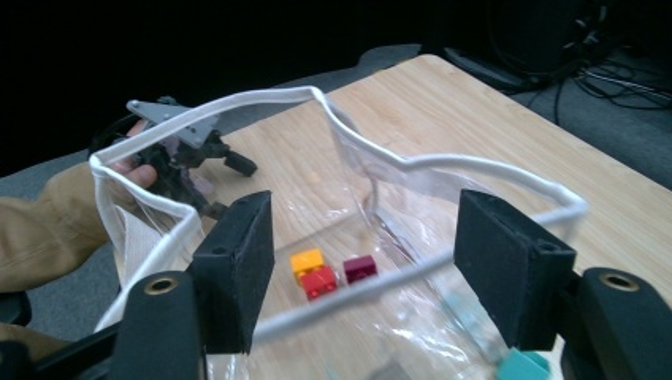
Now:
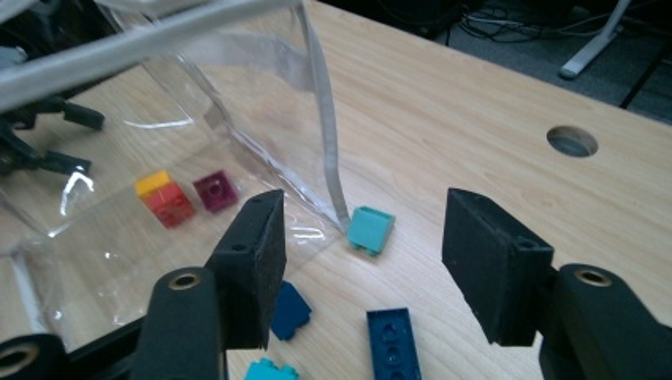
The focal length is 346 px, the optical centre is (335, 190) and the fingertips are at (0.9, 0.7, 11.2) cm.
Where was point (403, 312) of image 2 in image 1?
out of view
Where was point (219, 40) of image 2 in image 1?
[431, 177]
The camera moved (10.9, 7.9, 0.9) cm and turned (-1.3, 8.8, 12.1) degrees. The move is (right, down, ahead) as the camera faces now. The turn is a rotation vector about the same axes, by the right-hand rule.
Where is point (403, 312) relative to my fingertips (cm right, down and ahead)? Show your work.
Same point in image 1: out of view, so can't triangulate
Depth by eye ≈ 25.8 cm
Right of the camera = (x - centre x) × depth / focal length = (403 - 335) × 25.8 / 346 = 5.1 cm
Down from the camera = (y - centre y) × depth / focal length = (312 - 190) × 25.8 / 346 = 9.1 cm
Offset = (right, down, depth) - fingertips = (5.1, 9.1, 25.8) - (0.9, 0.7, 11.2) = (4.2, 8.4, 14.6) cm
If I closed now, would that point be between the fingertips? no
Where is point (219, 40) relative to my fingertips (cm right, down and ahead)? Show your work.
Same point in image 1: (431, 177)
Lens distortion: small
With the camera's turn undone = (431, 177) rotated by (1.3, -8.8, -12.1) degrees = (371, 156)
Shift in x = 371 - 219 = 152 px
Pixels from centre = 371 - 335 = 36 px
Depth = (focal length × move right - pixels from centre × move ahead) / shift = (346 × 10.9 - 36 × 0.9) / 152 = (3771.4 - 32.4) / 152 = 3739 / 152 = 24.6 cm
Right of the camera = (x - centre x) × depth / focal length = (219 - 335) × 24.6 / 346 = -8.2 cm
Down from the camera = (y - centre y) × depth / focal length = (40 - 190) × 24.6 / 346 = -10.7 cm
Offset = (right, down, depth) - fingertips = (-8.2, -10.7, 24.6) - (0.9, 0.7, 11.2) = (-9.1, -11.4, 13.4) cm
If I closed now, would that point be between the fingertips? no
